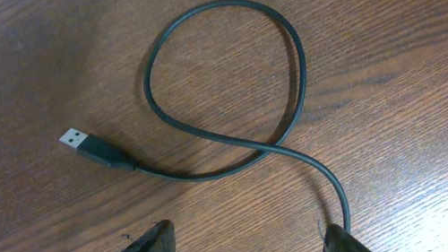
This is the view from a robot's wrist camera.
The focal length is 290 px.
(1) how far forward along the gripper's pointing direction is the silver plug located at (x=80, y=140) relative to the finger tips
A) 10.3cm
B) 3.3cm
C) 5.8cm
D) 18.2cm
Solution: A
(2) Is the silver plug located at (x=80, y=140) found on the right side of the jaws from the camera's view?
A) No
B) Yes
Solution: A
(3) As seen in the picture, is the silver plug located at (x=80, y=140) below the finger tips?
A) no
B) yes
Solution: A
